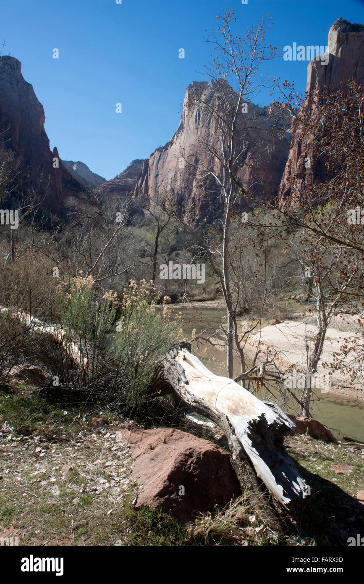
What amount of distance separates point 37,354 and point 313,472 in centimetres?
408

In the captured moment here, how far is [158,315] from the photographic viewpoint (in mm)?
5668

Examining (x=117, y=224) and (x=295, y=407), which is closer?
(x=295, y=407)

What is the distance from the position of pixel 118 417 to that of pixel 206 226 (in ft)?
18.4

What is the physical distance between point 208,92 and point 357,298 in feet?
18.2

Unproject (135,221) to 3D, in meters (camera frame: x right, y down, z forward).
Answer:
(-4.71, -7.22, 33.81)

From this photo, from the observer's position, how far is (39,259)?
739 cm

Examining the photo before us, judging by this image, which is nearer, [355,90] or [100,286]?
[355,90]

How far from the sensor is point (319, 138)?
611 centimetres

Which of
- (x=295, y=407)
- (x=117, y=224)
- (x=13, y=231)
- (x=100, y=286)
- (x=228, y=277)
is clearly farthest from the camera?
(x=117, y=224)

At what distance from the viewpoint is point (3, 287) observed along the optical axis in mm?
5180

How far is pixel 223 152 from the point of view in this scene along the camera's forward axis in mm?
6977

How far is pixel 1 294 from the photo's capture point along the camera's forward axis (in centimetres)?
518

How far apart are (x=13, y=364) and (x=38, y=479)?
2303 mm

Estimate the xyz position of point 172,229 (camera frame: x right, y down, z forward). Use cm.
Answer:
(-20, -137, 726)

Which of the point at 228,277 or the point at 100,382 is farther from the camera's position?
the point at 228,277

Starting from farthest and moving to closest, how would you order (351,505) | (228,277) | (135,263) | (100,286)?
(135,263), (100,286), (228,277), (351,505)

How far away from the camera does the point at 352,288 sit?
5.79m

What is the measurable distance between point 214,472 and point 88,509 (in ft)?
3.58

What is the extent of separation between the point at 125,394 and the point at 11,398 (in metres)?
1.54

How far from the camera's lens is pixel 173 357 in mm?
4762

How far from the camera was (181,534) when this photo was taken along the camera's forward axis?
248 cm

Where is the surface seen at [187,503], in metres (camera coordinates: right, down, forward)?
(0.04, 1.72, 2.69)
